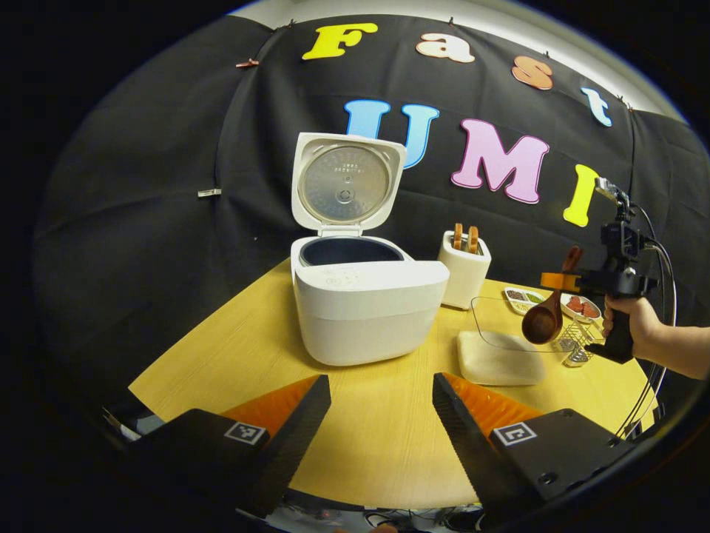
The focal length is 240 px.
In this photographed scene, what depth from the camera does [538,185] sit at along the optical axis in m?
0.60

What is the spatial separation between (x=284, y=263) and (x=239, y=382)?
47.7 centimetres

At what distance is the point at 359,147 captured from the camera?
1.403 ft

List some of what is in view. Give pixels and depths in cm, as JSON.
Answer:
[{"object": "table", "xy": [377, 437], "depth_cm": 23.9}]

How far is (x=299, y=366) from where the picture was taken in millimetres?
358

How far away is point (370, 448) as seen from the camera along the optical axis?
0.22 m

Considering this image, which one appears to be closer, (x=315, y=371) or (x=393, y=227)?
(x=315, y=371)

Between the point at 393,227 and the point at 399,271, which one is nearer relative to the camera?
the point at 399,271

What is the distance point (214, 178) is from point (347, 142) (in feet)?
2.14

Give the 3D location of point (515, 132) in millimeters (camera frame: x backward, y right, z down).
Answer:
(-548, 532, -535)

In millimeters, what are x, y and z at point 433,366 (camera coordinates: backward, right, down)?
(-372, 136, 205)

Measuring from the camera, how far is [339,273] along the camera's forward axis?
297mm

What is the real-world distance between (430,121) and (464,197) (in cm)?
32.6

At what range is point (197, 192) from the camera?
2.311 ft

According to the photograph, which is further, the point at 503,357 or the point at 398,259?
the point at 398,259

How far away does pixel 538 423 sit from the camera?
5.5 cm

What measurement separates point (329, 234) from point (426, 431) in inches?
19.07

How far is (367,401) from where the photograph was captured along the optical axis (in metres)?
0.30
